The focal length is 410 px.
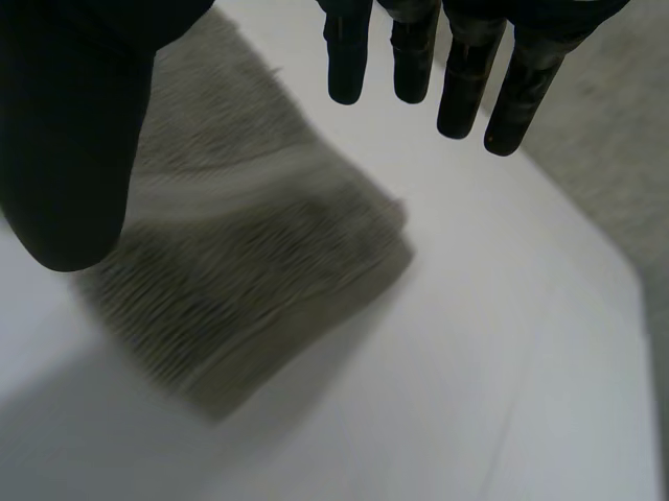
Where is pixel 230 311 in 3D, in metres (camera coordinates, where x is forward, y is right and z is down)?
(0.179, -0.044, 0.028)

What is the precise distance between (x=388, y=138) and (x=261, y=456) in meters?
0.28

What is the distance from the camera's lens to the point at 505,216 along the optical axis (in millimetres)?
404

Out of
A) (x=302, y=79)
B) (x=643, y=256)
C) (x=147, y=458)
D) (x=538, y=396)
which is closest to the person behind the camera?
(x=147, y=458)

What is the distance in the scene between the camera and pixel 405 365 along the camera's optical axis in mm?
217

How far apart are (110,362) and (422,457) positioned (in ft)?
0.46

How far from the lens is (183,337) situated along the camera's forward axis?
16.2 centimetres

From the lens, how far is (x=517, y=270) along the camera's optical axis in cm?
35.1

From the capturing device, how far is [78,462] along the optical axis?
124mm

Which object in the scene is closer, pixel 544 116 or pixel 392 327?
pixel 392 327

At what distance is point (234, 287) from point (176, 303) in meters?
0.03

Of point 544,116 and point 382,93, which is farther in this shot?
point 544,116

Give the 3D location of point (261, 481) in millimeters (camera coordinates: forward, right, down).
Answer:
(148, -25, 85)

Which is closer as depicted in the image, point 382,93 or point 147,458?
point 147,458

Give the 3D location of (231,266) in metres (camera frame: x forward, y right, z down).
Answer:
(0.192, -0.046, 0.009)

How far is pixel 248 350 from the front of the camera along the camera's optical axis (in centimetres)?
17.4

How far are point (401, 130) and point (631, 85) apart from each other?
0.34 meters

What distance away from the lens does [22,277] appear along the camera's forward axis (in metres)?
0.14

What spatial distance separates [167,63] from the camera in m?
0.26

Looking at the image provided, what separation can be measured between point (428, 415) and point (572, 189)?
50.5 centimetres

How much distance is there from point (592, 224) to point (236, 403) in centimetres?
59.3

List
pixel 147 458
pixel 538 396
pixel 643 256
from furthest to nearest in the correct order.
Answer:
pixel 643 256 → pixel 538 396 → pixel 147 458

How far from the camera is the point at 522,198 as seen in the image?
0.46 m
